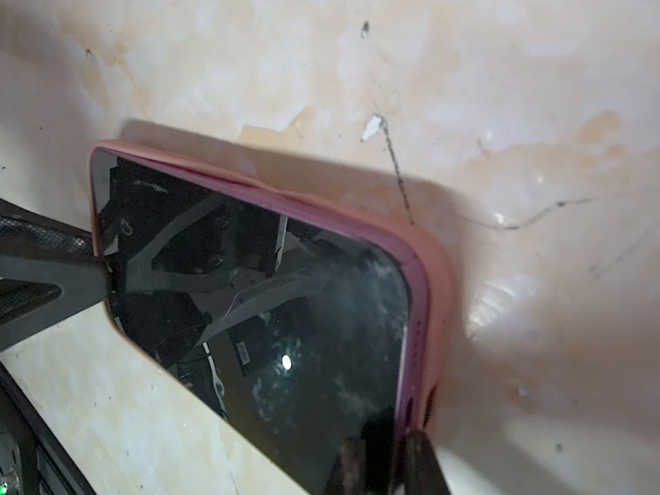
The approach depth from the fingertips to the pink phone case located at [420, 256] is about 0.014 m.
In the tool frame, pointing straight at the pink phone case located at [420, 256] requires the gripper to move up.
